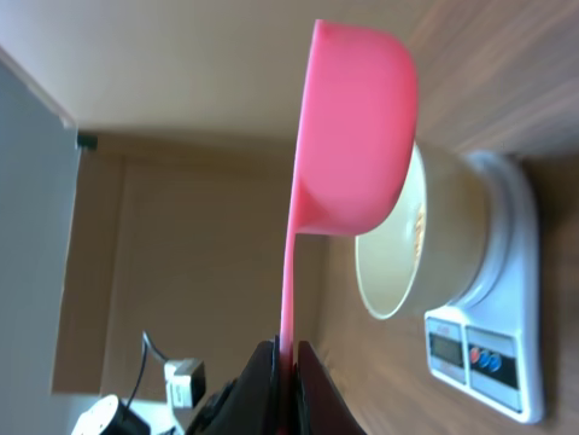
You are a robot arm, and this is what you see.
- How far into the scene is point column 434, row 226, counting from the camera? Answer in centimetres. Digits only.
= 28
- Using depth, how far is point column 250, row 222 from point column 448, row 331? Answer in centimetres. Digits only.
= 81
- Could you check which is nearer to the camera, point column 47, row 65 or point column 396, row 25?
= point column 396, row 25
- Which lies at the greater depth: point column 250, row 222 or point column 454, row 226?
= point column 250, row 222
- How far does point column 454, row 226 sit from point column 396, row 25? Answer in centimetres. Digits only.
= 44
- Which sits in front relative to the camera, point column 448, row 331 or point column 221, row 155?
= point column 448, row 331
